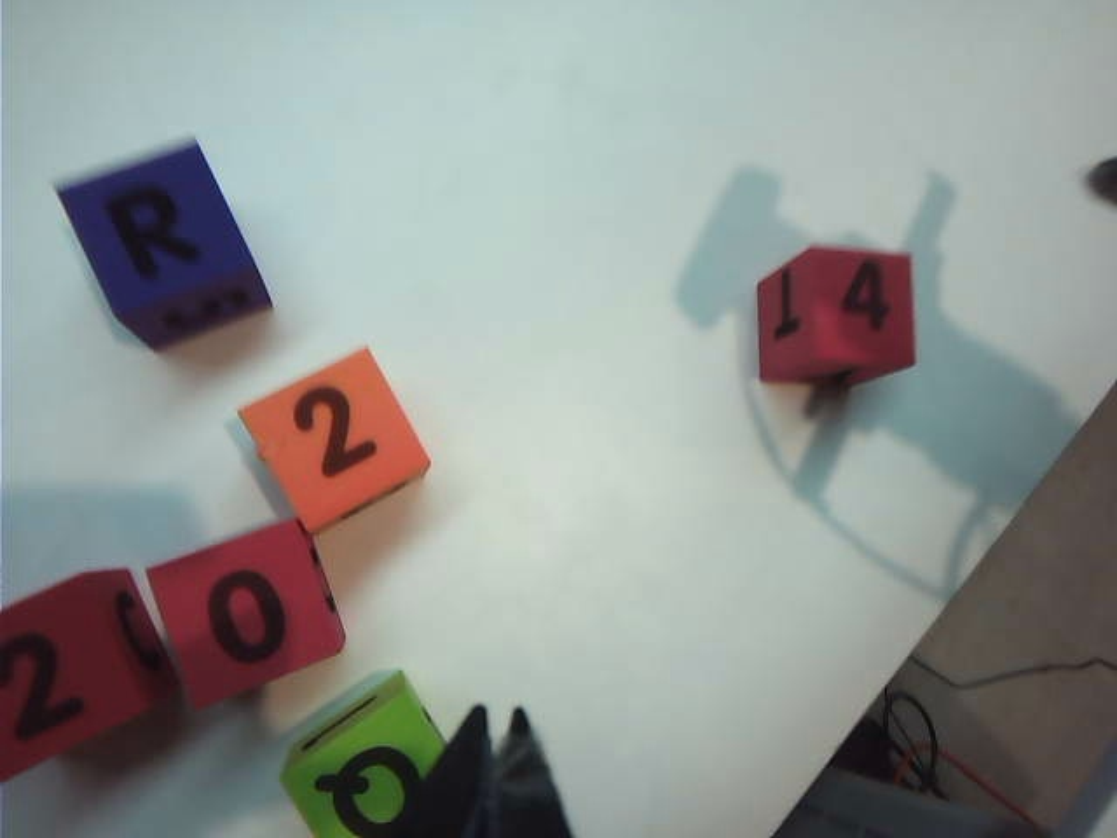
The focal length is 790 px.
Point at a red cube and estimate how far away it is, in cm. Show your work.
Position in the image: (835, 313)
Endpoints: (758, 315), (913, 315)
Size in the image = 913 - 758 = 155 px
Real size ≈ 6.9 cm
Distance = focal length × real size / size in the image = 790 × 6.9 / 155 = 35.2 cm
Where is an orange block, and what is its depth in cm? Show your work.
Position in the image: (335, 437)
Endpoints: (274, 472), (399, 406)
Size in the image = √((399 - 274)² + (472 - 406)²) = 141 px
Real size ≈ 4.9 cm
Distance = focal length × real size / size in the image = 790 × 4.9 / 141 = 27.5 cm
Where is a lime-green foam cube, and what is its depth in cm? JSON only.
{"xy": [355, 769], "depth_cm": 27.5}
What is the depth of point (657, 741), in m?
0.35
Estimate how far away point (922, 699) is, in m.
1.21
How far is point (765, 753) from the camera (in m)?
0.36
